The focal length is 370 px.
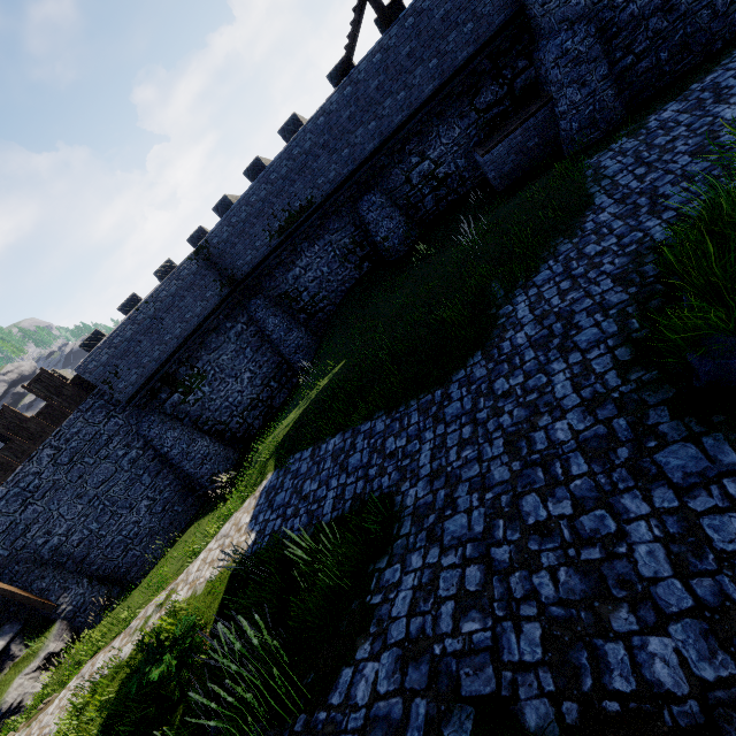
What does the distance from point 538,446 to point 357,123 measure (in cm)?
1518

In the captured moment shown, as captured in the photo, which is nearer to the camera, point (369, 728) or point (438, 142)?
point (369, 728)

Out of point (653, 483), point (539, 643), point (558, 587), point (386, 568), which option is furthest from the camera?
point (386, 568)

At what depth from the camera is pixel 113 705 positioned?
8461 mm

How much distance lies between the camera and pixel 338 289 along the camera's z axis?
20281 millimetres

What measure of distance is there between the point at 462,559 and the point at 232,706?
15.4ft

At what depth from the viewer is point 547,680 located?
3.25 m

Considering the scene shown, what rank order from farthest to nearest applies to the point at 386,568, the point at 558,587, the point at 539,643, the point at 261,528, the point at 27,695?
the point at 27,695 → the point at 261,528 → the point at 386,568 → the point at 558,587 → the point at 539,643

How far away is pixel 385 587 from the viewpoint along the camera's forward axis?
5.12 m

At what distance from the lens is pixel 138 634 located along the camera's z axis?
1048 cm

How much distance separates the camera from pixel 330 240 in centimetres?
1869

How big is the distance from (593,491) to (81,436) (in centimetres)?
2129

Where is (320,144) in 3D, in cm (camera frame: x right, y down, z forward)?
(-204, -954, 1570)

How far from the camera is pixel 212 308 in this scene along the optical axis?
19.5 metres

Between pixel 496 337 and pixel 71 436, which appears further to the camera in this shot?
pixel 71 436

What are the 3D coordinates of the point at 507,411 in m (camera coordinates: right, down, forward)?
(2.44, 0.75, 6.42)

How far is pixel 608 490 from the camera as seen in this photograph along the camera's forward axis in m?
4.32

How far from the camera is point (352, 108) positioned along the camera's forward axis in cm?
1488

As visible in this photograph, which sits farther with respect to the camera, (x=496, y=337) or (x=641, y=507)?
(x=496, y=337)

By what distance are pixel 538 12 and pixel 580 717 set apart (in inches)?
688

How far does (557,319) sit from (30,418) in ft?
70.4

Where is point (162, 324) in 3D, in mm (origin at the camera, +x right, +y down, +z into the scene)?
(-10328, -2170, 18516)

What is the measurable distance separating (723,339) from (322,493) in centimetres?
773
